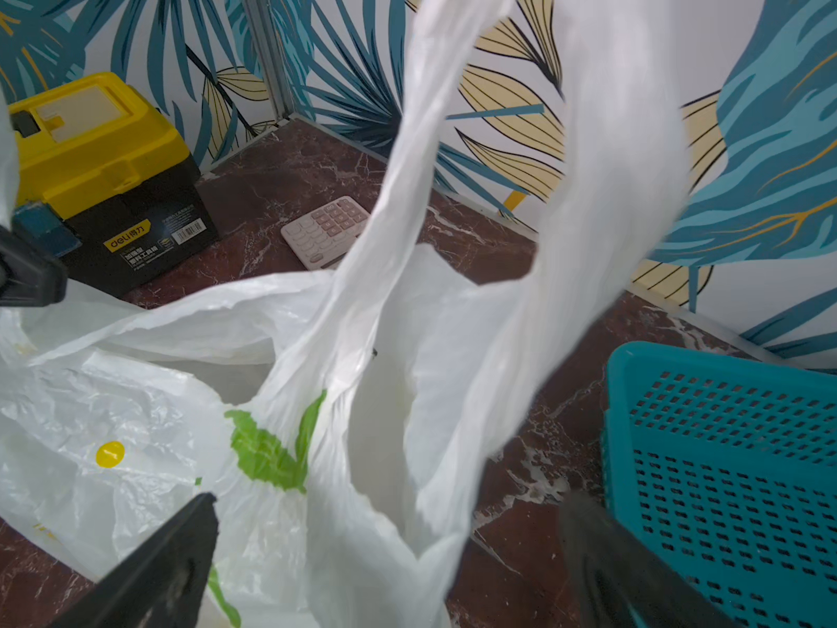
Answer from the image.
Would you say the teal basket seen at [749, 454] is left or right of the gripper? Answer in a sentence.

With respect to the fingers, the teal basket seen at [749, 454] is located on the right.

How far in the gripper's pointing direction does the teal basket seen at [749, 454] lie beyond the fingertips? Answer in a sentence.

Looking down the gripper's axis, the fingertips are behind the teal basket seen at [749, 454] by 182mm.

